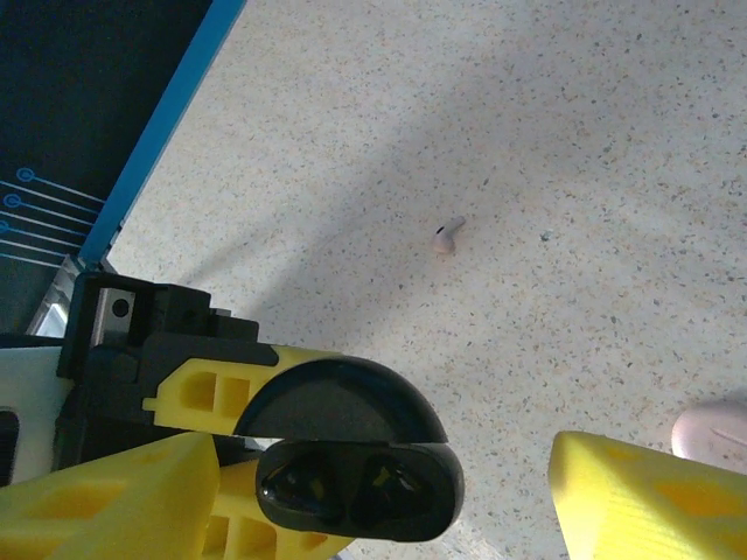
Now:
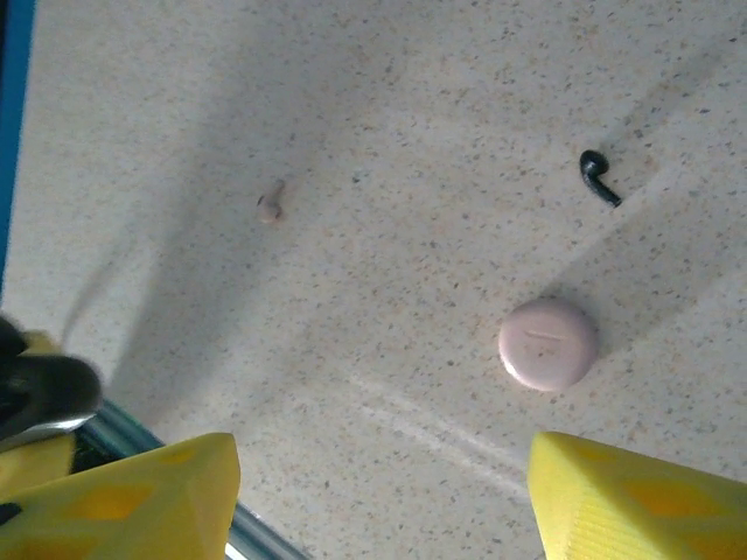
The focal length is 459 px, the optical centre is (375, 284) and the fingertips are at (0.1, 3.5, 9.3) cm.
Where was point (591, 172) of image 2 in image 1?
out of view
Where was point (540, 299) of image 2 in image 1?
[724, 401]
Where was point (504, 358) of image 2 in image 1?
[678, 449]
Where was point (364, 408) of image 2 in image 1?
[492, 457]
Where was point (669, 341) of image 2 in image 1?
out of view
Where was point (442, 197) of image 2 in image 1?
[636, 279]
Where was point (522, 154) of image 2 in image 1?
[734, 262]
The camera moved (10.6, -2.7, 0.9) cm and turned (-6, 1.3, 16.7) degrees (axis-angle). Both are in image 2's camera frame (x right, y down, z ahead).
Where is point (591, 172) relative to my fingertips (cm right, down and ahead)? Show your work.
Match in image 1: out of view, so can't triangulate
Depth ≈ 23.4 cm
Right of the camera = (x - centre x) × depth / focal length = (591 - 375) × 23.4 / 459 = 11.0 cm
Down from the camera = (y - centre y) × depth / focal length = (172 - 284) × 23.4 / 459 = -5.7 cm
Offset = (right, down, depth) - fingertips = (11.0, -5.7, 23.4) - (0.1, 3.5, 9.3) = (10.9, -9.2, 14.1) cm
Between the fingers? no
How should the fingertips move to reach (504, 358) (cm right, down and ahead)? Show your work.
Match in image 1: (678, 449)
Lens distortion: small
Without the rotation = (678, 449) rotated by (6, -1.3, -16.7) degrees = (684, 307)
Shift in x = 684 - 504 = 180 px
Pixels from centre = 684 - 375 = 309 px
Depth = (focal length × move right - pixels from centre × move ahead) / shift = (459 × 10.6 - 309 × 0.9) / 180 = (4865.4 - 278.1) / 180 = 4587.3 / 180 = 25.5 cm
Right of the camera = (x - centre x) × depth / focal length = (504 - 375) × 25.5 / 459 = 7.2 cm
Down from the camera = (y - centre y) × depth / focal length = (358 - 284) × 25.5 / 459 = 4.1 cm
Offset = (right, down, depth) - fingertips = (7.2, 4.1, 25.5) - (0.1, 3.5, 9.3) = (7.1, 0.6, 16.2) cm
Between the fingers? no
